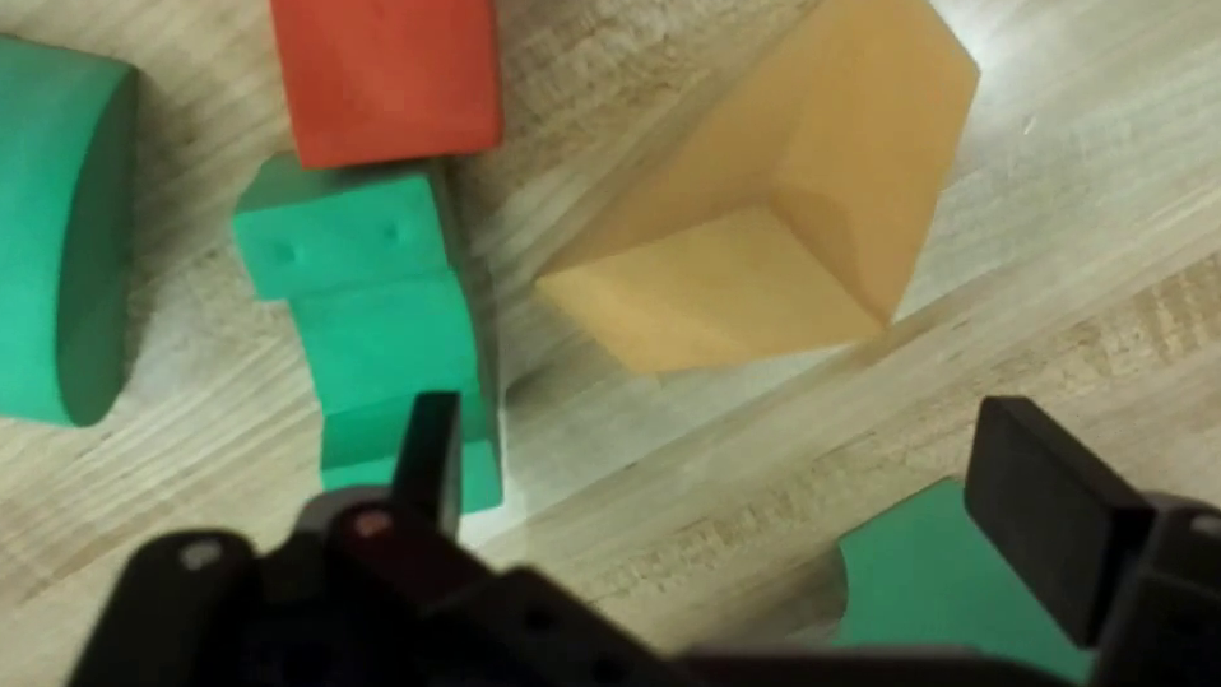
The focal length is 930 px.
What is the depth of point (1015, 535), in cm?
14.7
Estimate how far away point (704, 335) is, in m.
0.200
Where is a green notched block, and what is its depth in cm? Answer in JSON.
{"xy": [339, 227], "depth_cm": 17.0}
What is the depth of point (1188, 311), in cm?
23.8
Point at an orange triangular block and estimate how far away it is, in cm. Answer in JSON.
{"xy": [742, 263], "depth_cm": 17.4}
